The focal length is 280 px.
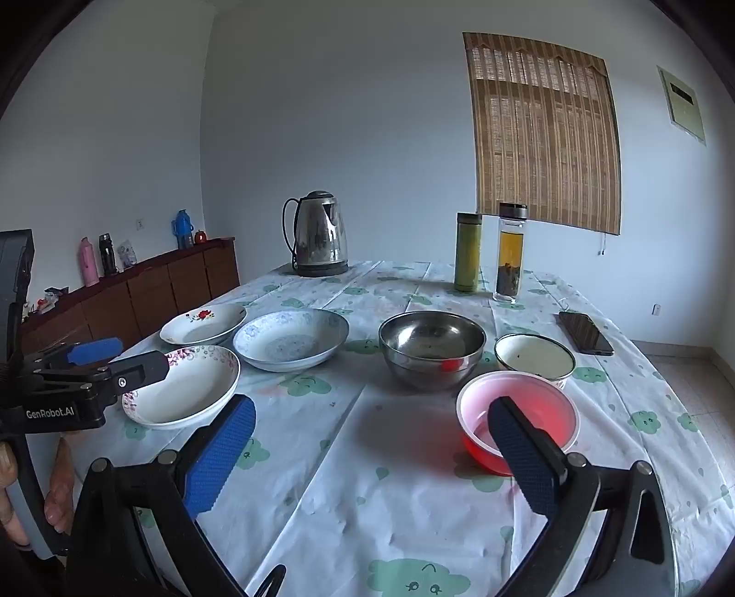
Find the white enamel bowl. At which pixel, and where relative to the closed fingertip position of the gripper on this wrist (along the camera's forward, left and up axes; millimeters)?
[535,358], offset (204, -223, -21)

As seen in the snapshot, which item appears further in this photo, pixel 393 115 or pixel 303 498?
pixel 393 115

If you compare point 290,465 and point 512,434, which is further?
point 290,465

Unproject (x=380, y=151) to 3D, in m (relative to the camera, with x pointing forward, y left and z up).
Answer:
(1.761, -0.070, 1.172)

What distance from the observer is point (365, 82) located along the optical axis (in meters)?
1.557

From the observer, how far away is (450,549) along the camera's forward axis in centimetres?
14.3

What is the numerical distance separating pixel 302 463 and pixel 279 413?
3.05 inches

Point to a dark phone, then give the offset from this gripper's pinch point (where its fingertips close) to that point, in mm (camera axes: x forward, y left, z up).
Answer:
(586,333), offset (279, -397, 5)

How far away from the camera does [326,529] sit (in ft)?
0.541

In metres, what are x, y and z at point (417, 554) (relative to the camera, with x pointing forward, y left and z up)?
(0.143, -0.033, -0.167)

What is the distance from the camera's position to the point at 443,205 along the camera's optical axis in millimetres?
1794

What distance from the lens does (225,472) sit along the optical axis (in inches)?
3.17

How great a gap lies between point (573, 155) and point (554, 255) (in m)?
0.773

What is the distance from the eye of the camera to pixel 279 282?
768 millimetres

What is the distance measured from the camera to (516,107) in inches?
54.07

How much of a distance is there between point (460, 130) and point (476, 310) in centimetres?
166.9

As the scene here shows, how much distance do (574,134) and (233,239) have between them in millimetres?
3029

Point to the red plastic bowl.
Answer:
(542, 404)

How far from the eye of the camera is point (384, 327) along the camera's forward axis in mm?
350

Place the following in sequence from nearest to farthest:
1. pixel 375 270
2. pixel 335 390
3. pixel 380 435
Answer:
pixel 380 435
pixel 335 390
pixel 375 270

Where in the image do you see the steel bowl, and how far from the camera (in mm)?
(432, 349), 366 mm
